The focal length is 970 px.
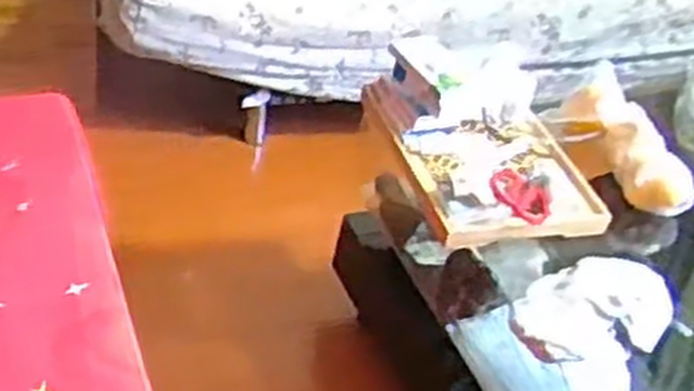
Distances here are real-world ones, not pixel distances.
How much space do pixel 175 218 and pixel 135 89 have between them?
322mm

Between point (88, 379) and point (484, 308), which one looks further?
point (484, 308)

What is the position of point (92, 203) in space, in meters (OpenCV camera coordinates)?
(-0.290, 0.009, 1.083)

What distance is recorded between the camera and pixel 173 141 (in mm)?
2113

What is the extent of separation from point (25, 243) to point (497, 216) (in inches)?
23.20

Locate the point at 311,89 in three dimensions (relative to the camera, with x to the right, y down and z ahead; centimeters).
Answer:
(-7.6, -21.6, 200.6)

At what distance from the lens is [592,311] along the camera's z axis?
46.77 inches

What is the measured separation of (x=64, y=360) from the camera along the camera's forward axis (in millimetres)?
896

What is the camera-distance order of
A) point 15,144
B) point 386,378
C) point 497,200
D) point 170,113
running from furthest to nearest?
point 170,113 → point 386,378 → point 497,200 → point 15,144

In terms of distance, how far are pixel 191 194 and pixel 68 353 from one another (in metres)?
1.30

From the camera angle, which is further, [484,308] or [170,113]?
[170,113]

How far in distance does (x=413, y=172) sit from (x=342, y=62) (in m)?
0.68

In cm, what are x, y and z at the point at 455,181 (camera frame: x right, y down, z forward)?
(13.5, -1.7, 127.1)

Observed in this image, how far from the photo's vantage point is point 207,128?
6.859 feet

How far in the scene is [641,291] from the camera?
118.5cm

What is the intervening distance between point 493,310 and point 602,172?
1.013 ft

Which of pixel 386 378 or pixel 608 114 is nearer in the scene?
pixel 608 114

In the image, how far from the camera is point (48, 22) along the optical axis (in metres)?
1.94

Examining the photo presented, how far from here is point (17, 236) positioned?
1004 mm

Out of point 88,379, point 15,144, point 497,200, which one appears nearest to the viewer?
point 88,379

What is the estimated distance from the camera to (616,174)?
1.46 metres

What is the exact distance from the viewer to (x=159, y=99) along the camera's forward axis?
2.08 metres

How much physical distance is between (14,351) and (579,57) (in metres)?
1.66
